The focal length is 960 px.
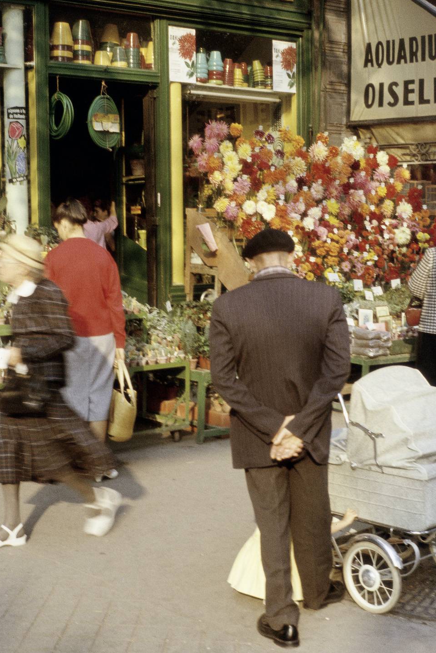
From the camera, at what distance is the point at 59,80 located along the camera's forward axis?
9.00m

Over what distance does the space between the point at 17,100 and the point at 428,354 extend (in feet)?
13.9

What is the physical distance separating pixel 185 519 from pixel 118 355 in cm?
126

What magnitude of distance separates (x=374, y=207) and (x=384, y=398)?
514 centimetres

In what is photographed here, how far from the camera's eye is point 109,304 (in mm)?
6480

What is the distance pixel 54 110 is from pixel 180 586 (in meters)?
5.17

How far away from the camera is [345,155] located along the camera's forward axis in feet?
31.2

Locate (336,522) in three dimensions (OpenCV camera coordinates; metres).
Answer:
(0.59, 0.97, 4.75)

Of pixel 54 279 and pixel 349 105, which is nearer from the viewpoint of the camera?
pixel 54 279

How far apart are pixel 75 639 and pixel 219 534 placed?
1593mm

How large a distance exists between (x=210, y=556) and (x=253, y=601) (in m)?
0.65

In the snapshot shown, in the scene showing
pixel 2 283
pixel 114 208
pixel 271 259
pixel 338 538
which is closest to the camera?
pixel 271 259

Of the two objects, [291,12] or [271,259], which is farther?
[291,12]

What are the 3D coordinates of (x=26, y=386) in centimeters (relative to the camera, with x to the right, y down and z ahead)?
(-103, 33, 518)

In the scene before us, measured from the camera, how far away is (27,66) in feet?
28.0

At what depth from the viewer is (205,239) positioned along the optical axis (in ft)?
27.7

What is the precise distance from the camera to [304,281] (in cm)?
431

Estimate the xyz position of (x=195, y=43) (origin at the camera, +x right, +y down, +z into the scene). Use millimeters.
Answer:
(-231, -2880, 9669)

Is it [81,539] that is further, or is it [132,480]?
[132,480]

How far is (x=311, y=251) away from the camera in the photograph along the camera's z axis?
9.30 metres

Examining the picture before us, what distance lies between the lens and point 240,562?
4799mm

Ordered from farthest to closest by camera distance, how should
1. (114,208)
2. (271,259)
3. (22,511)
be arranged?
1. (114,208)
2. (22,511)
3. (271,259)

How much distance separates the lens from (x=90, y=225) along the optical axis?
9789 millimetres
